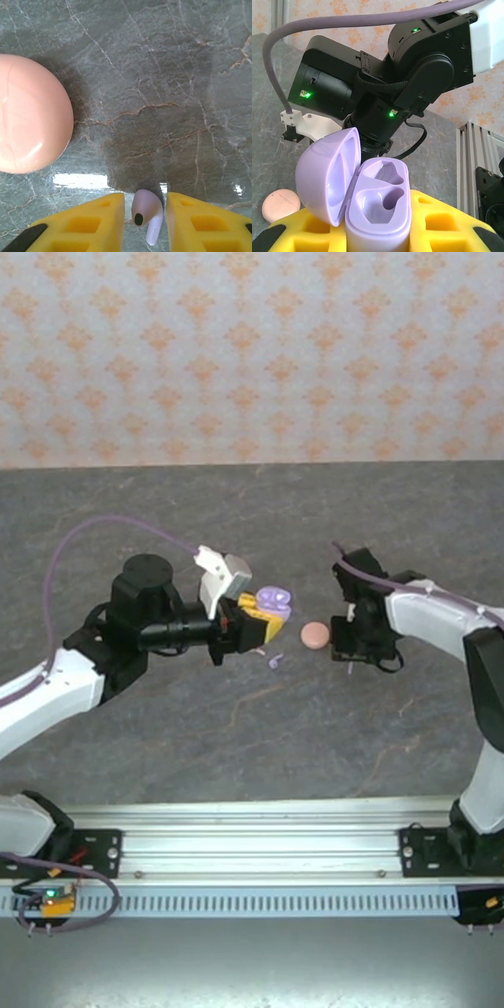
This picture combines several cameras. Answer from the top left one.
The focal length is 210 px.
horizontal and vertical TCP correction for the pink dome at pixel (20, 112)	4.6 cm to the left / 4.4 cm up.
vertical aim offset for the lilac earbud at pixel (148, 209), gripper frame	0.1 cm down.
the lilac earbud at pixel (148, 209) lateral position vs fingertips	0.1 cm to the right.
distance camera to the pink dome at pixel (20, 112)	7.4 cm.
